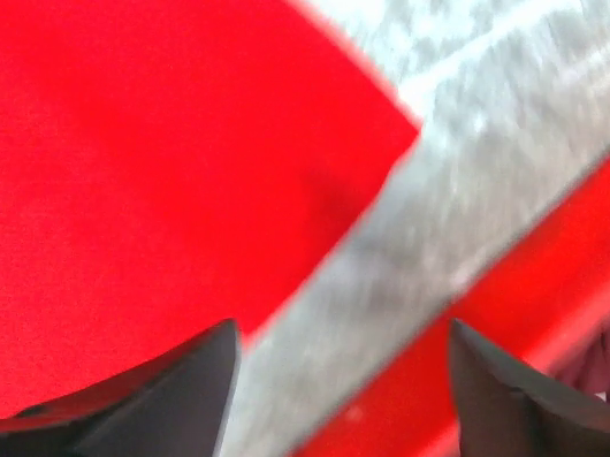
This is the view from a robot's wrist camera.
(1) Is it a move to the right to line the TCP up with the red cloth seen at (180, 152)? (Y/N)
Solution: N
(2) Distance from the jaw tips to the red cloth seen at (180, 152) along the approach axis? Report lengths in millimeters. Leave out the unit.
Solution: 67
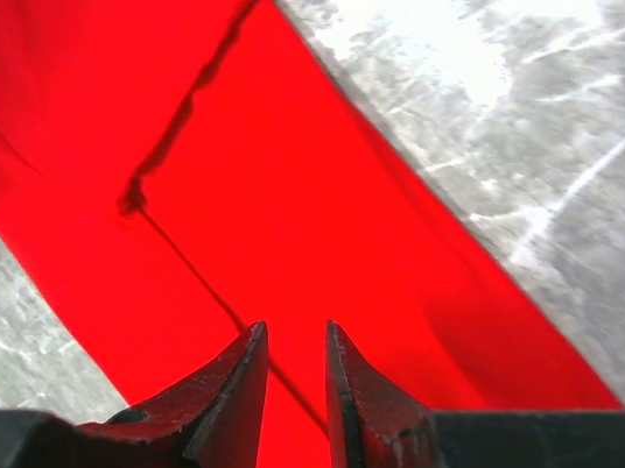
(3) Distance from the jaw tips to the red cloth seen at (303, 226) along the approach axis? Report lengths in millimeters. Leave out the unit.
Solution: 77
